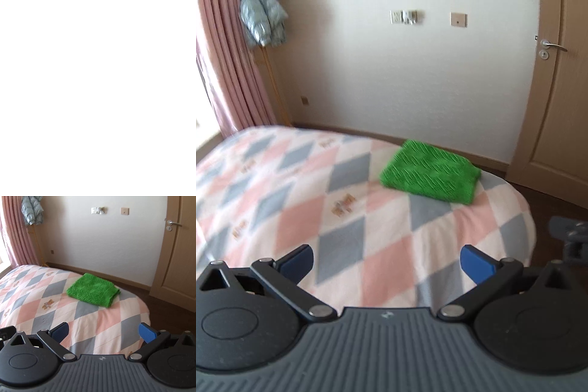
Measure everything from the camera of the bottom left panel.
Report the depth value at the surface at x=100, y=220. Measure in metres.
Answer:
1.247 metres.
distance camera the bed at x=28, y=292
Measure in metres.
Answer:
0.720 metres.
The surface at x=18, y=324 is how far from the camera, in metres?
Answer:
0.535 metres.
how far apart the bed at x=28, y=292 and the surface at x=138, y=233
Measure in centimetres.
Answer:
129.3 centimetres.
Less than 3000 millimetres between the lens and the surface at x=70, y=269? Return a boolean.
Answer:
True
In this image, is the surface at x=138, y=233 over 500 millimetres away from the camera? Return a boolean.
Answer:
True
